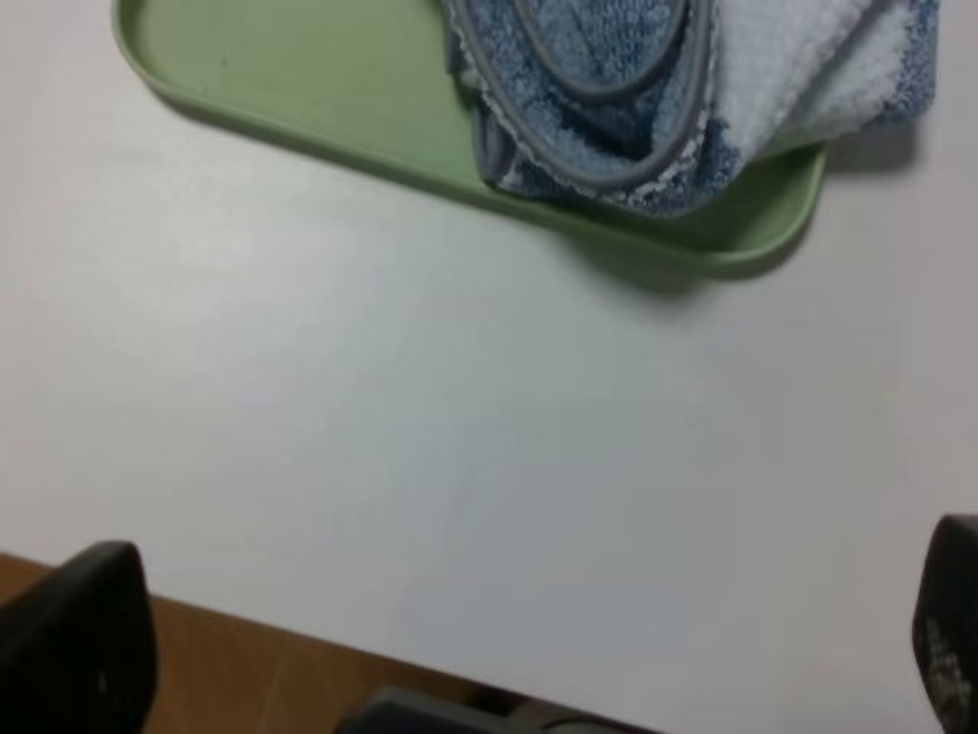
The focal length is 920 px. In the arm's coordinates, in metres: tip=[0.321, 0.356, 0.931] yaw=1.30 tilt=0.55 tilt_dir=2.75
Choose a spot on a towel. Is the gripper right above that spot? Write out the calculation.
Towel: at (633, 106)
Where the gripper would land: (464, 541)
Gap right in the image ≈ 0.050 m
Gap up in the image ≈ 0.132 m
Image right, in the arm's axes = (cos(yaw), sin(yaw)) = (cos(1.30), sin(1.30)) = (0.267, 0.964)
Image up, in the arm's axes = (-sin(yaw), cos(yaw)) = (-0.964, 0.267)
Move = gap right × image right + gap up × image up = 0.050 × (0.267, 0.964) + 0.132 × (-0.964, 0.267) = (-0.114, 0.083) m
Goal = tip + move = (0.321, 0.356) + (-0.114, 0.083) = (0.207, 0.439) m
Distance to move = √((-0.114)² + 0.083²) = 0.141 m
Lined up (within 0.02 m)? 0.141 ≥ 0.02, so no
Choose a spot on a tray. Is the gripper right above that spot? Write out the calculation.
Tray: at (341, 80)
Where the gripper would land: (464, 541)
Gap right in the image ≈ -0.045 m
Gap up in the image ≈ 0.171 m
Image right, in the arm's axes = (cos(yaw), sin(yaw)) = (cos(1.30), sin(1.30)) = (0.267, 0.964)
Image up, in the arm's axes = (-sin(yaw), cos(yaw)) = (-0.964, 0.267)
Move = gap right × image right + gap up × image up = -0.045 × (0.267, 0.964) + 0.171 × (-0.964, 0.267) = (-0.177, 0.002) m
Goal = tip + move = (0.321, 0.356) + (-0.177, 0.002) = (0.144, 0.358) m
Distance to move = √((-0.177)² + 0.002²) = 0.177 m
Lined up (within 0.02 m)? 0.177 ≥ 0.02, so no
